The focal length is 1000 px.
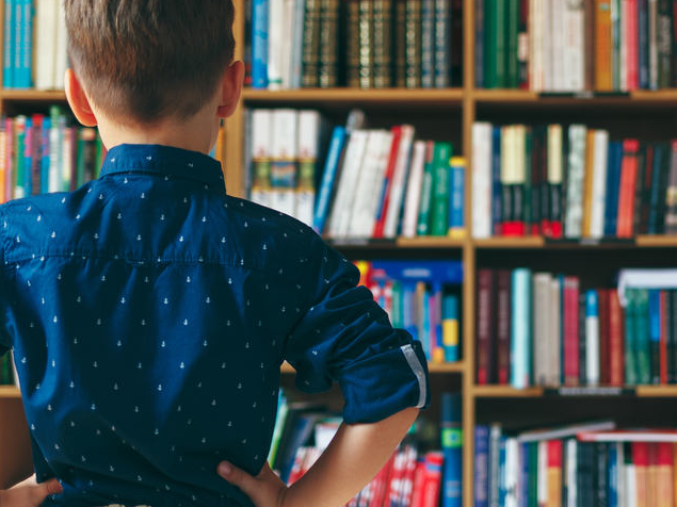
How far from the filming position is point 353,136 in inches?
103

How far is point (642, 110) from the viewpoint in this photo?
275 centimetres

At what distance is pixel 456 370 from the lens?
2541 millimetres

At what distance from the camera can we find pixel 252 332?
92 centimetres

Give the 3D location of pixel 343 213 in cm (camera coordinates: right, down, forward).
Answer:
(2, -10, 261)

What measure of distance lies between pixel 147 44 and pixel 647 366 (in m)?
1.91

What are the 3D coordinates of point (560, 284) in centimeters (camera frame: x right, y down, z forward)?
(57, 8, 254)

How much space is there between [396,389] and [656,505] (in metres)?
1.82

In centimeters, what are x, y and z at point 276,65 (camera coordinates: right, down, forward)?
(-16, -49, 262)

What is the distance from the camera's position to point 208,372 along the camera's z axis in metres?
0.89

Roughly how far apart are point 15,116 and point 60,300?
6.72 feet

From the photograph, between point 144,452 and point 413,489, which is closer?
point 144,452

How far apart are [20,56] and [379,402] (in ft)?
6.86

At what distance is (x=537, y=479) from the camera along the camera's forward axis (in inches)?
99.4

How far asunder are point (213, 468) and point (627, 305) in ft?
5.92

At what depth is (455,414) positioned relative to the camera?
256 cm

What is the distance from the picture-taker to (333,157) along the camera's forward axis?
2607 millimetres

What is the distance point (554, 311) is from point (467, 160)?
450 millimetres

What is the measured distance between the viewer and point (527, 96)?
255cm

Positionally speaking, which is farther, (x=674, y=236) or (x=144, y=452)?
(x=674, y=236)

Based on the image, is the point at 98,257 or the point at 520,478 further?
the point at 520,478
